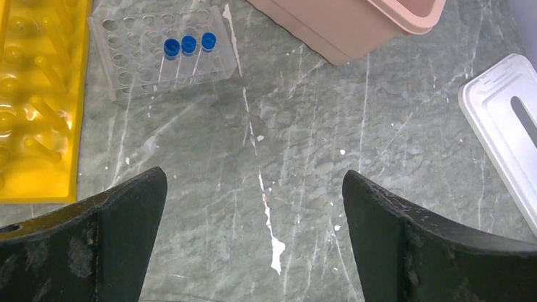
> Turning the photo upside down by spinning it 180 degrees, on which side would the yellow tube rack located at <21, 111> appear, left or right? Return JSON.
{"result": "right"}
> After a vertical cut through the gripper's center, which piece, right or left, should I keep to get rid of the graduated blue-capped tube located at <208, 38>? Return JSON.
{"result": "right"}
